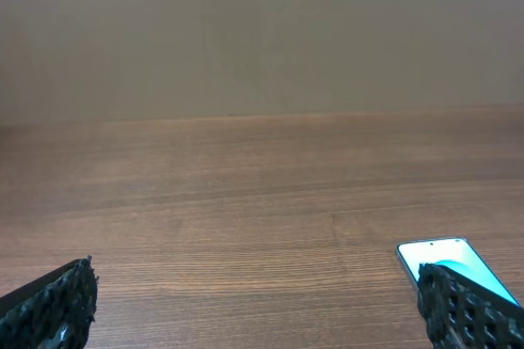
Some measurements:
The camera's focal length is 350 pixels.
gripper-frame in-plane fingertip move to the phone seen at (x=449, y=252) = 0.171 meters to the right, 0.145 meters down
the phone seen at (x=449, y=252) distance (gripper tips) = 0.286 meters
